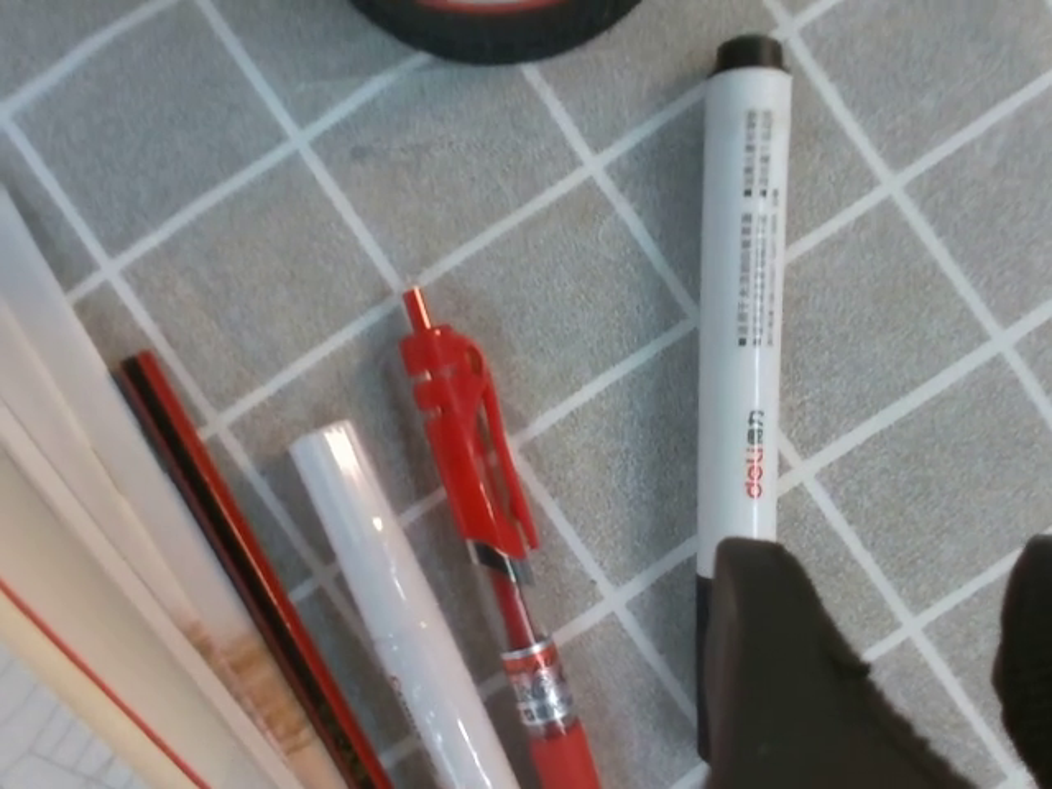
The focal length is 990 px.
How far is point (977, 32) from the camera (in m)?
0.206
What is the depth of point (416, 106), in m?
0.208
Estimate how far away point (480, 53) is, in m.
0.202
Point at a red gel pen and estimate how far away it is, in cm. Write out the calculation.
Pixel: (454, 395)
Opposite edges: (469, 549), (535, 530)
Apparent span = √((535 - 469)² + (549 - 530)²) = 69 px
Real span ≈ 1.4 cm
Depth = focal length · real span / apparent span = 990 · 1.4 / 69 = 20.1 cm
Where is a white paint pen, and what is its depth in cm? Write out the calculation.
Pixel: (750, 83)
Opposite edges: (699, 395), (778, 398)
Apparent span = √((778 - 699)² + (398 - 395)²) = 79 px
Real span ≈ 1.6 cm
Depth = focal length · real span / apparent span = 990 · 1.6 / 79 = 20.1 cm
